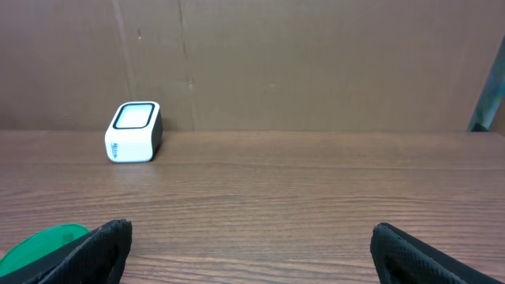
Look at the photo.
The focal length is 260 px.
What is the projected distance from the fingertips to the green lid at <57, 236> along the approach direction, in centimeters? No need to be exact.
10

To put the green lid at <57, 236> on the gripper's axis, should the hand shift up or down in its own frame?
down

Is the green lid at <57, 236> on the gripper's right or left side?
left

